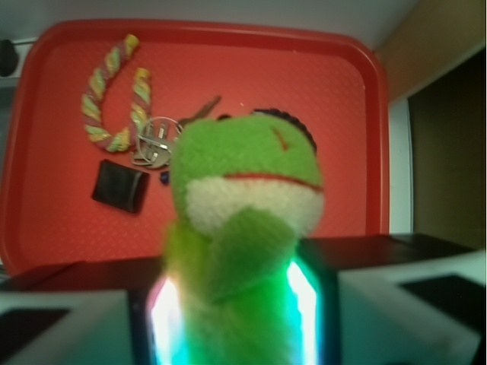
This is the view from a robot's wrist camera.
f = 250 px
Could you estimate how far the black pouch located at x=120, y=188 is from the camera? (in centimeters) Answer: About 24.4 centimeters
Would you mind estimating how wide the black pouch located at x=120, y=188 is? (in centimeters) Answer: About 4.8 centimeters
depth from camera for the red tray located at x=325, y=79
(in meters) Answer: About 0.280 meters
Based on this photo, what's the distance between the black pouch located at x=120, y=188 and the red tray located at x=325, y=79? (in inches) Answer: About 9.9 inches
